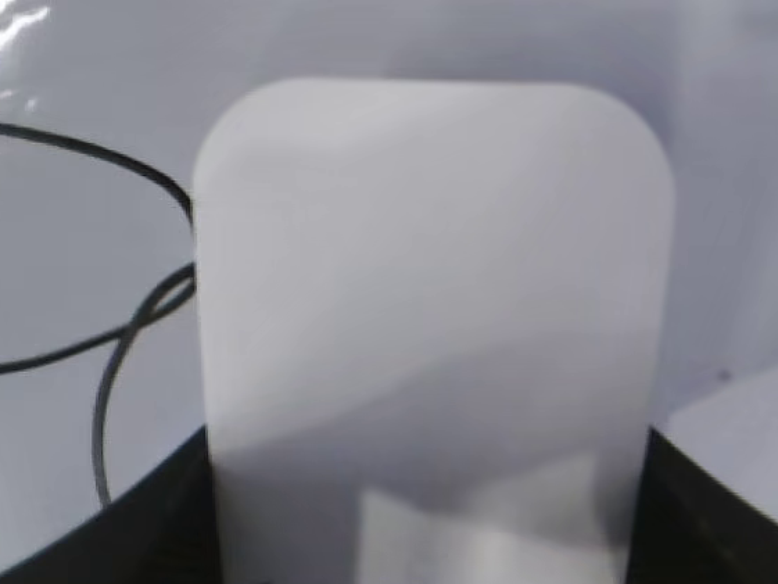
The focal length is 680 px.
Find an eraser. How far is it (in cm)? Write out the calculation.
Position in the image: (437, 319)
Edges: (203, 371), (653, 371)
Span in the image = 653 - 203 = 450 px
Physical span ≈ 6.0 cm
Distance from the camera = focal length × physical span / span in the image = 680 × 6.0 / 450 = 9.1 cm
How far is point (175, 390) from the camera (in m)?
0.150
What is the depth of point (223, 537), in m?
0.100
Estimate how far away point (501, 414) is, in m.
0.091
